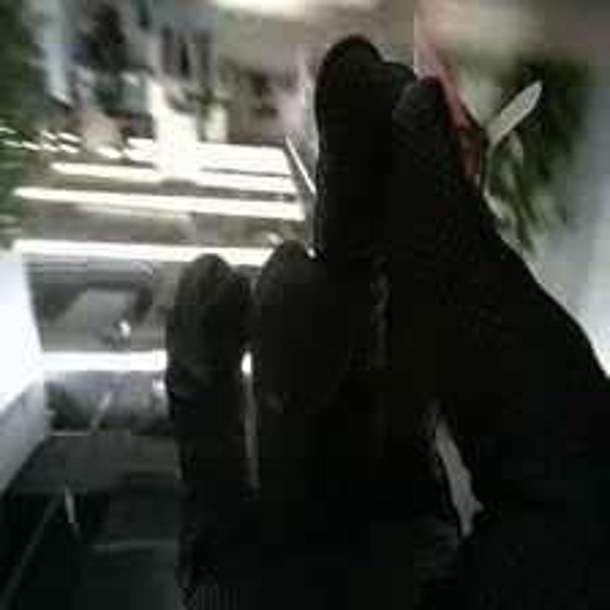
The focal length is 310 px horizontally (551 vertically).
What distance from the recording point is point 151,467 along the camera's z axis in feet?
10.435

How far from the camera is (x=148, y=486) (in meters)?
3.048
